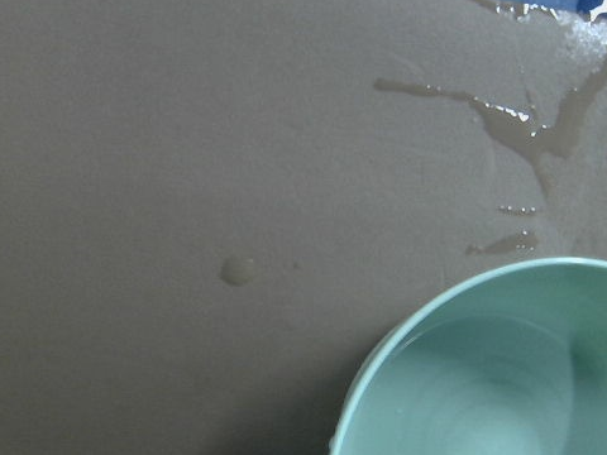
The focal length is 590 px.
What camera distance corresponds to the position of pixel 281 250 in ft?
0.600

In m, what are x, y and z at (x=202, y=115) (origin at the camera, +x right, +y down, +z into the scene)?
(-0.031, -0.035, 0.182)

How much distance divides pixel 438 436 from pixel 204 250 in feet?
0.304

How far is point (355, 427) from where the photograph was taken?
180mm

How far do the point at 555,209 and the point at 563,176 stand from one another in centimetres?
1.1

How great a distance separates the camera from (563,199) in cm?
19.6

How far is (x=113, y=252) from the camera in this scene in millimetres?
176

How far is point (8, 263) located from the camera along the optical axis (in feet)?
0.564

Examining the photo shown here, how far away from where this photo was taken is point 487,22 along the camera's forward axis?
0.197 meters

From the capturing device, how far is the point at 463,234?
0.626ft

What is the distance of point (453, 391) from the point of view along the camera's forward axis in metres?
0.186

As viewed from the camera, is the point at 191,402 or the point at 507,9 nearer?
the point at 191,402

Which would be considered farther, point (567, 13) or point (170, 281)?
point (567, 13)

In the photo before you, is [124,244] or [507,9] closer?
[124,244]

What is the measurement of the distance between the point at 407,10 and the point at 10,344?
161 mm

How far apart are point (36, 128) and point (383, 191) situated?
0.108 meters

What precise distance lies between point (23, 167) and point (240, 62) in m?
0.073

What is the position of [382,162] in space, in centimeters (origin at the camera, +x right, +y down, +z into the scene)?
(2.5, -2.1, 18.9)

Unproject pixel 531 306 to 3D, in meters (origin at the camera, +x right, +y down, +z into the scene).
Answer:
(0.072, 0.025, 0.186)

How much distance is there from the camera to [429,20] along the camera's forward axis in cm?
19.4

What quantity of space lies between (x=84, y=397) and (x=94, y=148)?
0.243 ft
